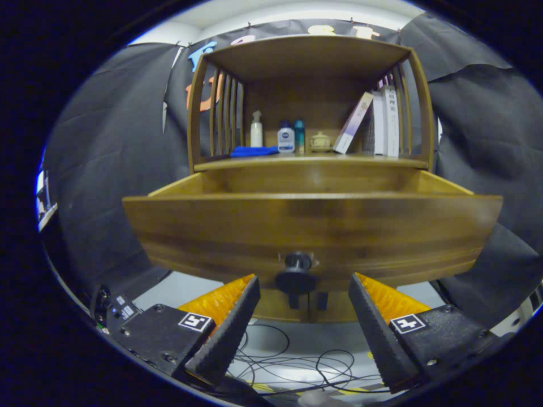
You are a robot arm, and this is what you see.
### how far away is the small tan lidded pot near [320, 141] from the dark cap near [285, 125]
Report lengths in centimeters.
Just about 15.0 centimeters.

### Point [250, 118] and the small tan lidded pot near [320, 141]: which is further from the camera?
Looks like point [250, 118].

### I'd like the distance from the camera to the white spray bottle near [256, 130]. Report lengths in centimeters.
That's 62.4 centimeters.

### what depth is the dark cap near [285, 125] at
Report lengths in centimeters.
I'd estimate 60.2 centimeters.

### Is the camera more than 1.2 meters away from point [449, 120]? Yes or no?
no

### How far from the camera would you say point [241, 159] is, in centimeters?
Its depth is about 43.0 centimeters.

